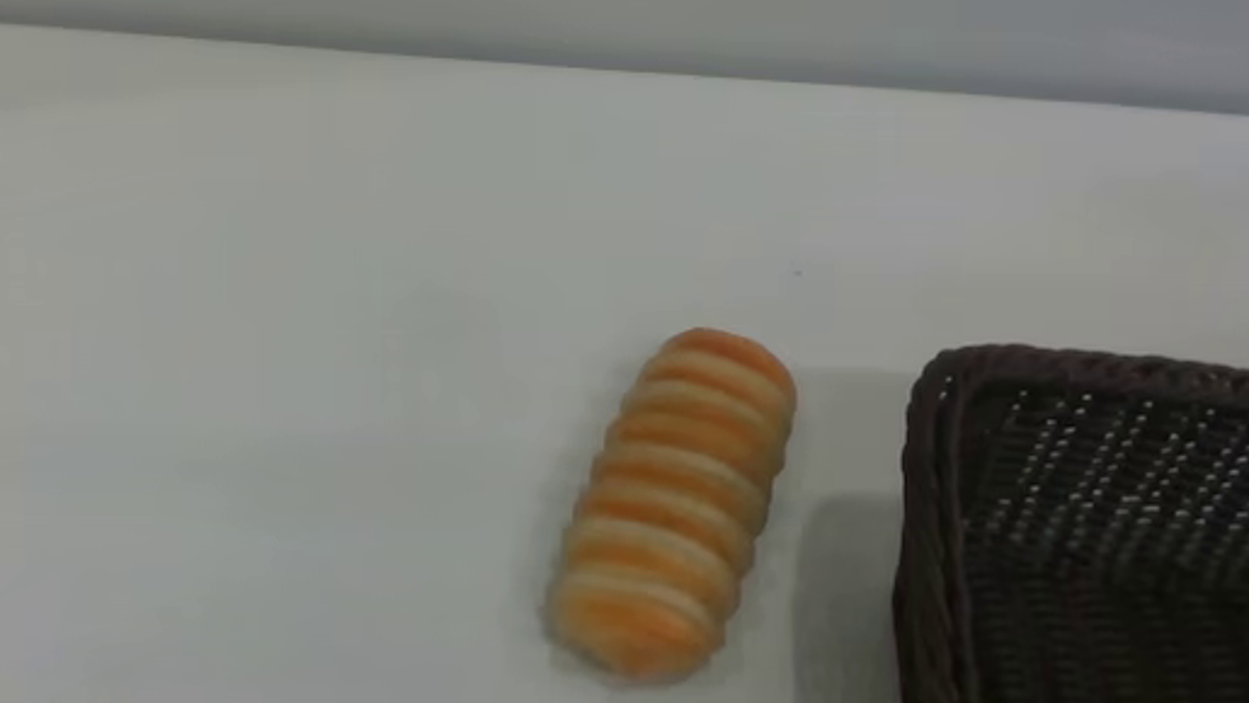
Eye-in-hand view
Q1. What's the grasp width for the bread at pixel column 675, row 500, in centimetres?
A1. Approximately 6.1 centimetres.

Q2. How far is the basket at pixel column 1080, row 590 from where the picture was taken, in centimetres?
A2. Close to 54.6 centimetres.

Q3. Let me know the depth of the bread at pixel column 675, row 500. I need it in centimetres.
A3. The camera is 51.1 centimetres from the bread at pixel column 675, row 500.

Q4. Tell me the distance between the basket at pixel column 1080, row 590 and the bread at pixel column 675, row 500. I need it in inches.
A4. approx 6.2 inches

